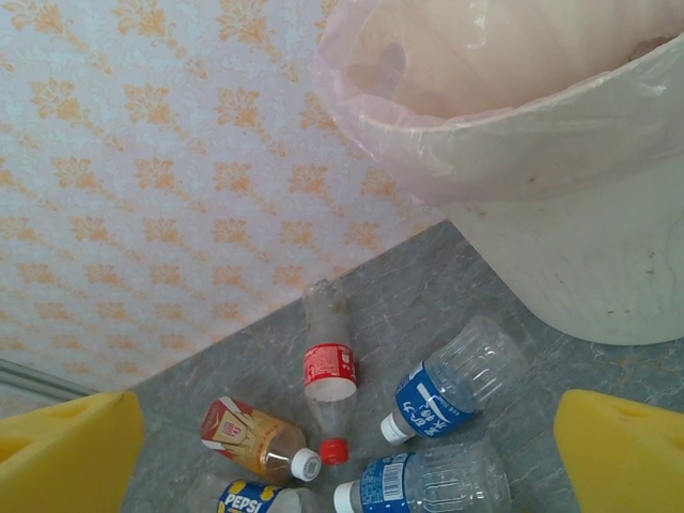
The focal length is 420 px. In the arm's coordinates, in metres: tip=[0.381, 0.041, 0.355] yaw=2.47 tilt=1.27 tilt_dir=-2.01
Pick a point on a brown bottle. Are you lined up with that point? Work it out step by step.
Brown bottle: at (251, 438)
Spot straight below the gripper: below the image
Error right in the image ≈ -0.334 m
Error up in the image ≈ 0.128 m
Image right, in the arm's axes = (cos(yaw), sin(yaw)) = (cos(2.47), sin(2.47)) = (-0.783, 0.622)
Image up, in the arm's axes = (-sin(yaw), cos(yaw)) = (-0.622, -0.783)
Move = error right * image right + error up * image up = -0.334 * (-0.783, 0.622) + 0.128 * (-0.622, -0.783) = (0.182, -0.308) m
New position = tip + move = (0.381, 0.041) + (0.182, -0.308) = (0.563, -0.267) m
Length of the move = sqrt(0.182^2 + (-0.308)^2) = 0.358 m
Lined up (within 0.02 m)? 0.358 >= 0.02, so no
